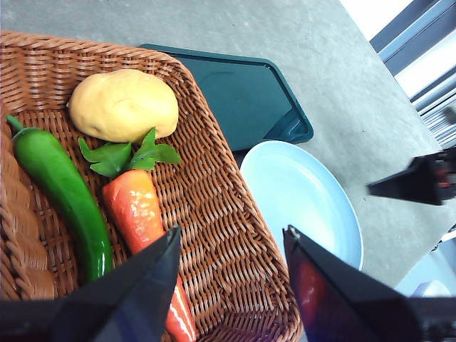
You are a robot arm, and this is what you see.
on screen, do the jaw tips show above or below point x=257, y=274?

above

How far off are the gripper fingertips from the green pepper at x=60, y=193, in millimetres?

159 mm

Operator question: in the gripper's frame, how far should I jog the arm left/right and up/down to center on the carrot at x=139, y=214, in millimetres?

left 73 mm and down 48 mm

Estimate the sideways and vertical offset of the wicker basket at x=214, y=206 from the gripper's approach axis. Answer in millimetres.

left 18 mm and down 68 mm

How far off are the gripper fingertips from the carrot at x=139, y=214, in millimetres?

140 mm

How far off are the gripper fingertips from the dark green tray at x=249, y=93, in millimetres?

386 mm

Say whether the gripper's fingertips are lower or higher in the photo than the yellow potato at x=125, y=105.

lower

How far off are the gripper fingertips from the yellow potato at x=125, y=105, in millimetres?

182 mm

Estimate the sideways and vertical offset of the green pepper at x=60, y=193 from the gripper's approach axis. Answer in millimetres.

left 123 mm and down 25 mm

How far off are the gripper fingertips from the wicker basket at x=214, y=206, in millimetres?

177 mm

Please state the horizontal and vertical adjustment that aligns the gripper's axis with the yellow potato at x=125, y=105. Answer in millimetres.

left 90 mm and up 29 mm

